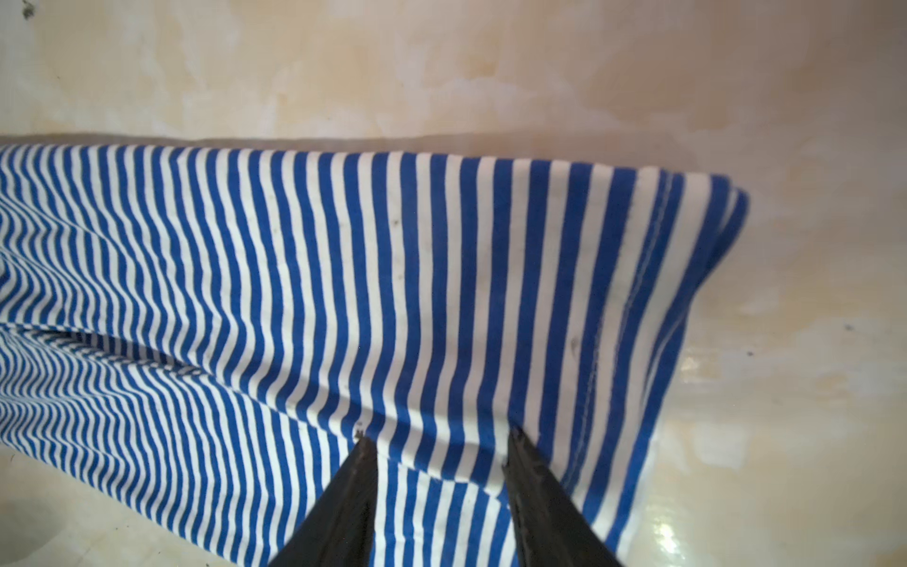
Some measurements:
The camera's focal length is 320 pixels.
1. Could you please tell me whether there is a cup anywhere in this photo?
No, there is no cup in view.
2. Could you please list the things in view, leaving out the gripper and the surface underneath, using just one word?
Cloth
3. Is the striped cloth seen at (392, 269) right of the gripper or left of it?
left
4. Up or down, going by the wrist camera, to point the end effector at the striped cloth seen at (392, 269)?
up
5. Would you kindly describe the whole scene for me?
A piece of fabric with blue and white stripes lies folded over itself on a shiny, beige surface. Two dark gripper fingers reach in from the bottom edge, over the fabric. Light reflects off the surface at the lower right, and a few small dark specks are visible on it.
